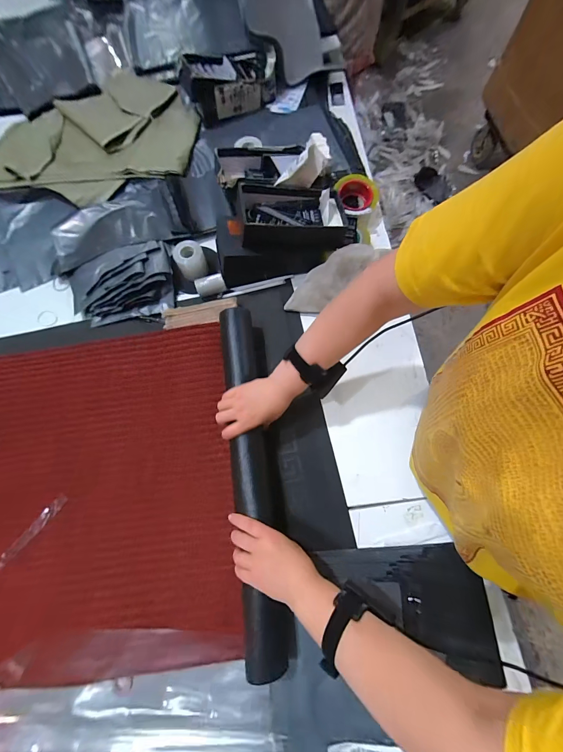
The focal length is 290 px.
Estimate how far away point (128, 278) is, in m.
0.662
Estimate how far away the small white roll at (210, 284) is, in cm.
67.5
